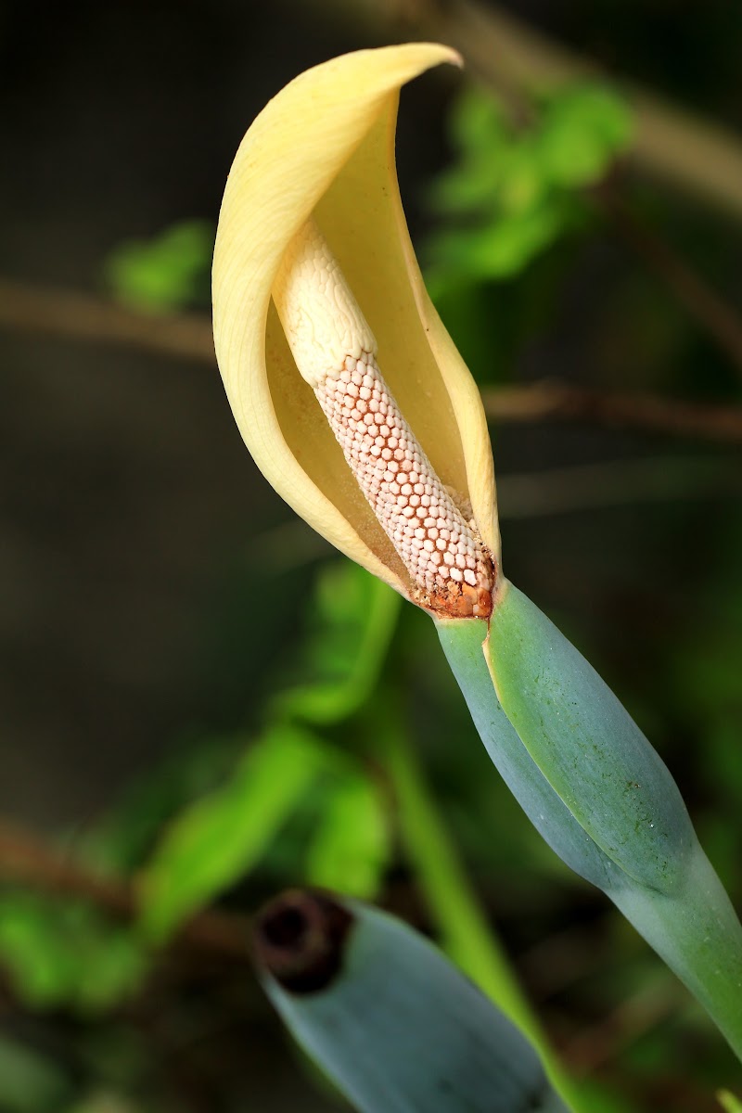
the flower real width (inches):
1.7
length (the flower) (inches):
4.1
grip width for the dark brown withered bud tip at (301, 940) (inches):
0.7
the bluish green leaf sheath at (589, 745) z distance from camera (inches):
12.8
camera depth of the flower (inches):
13.1
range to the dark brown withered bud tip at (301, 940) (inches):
12.8
